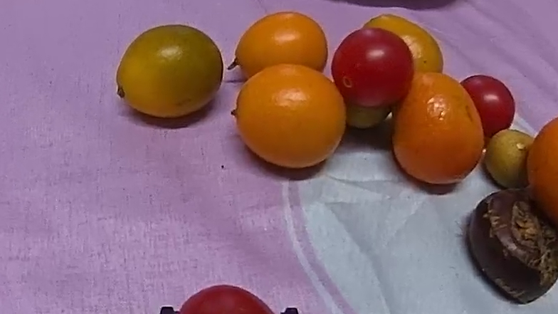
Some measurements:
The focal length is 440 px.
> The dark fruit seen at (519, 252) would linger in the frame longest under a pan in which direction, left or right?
right
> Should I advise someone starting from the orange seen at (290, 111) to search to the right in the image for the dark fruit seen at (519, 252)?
yes
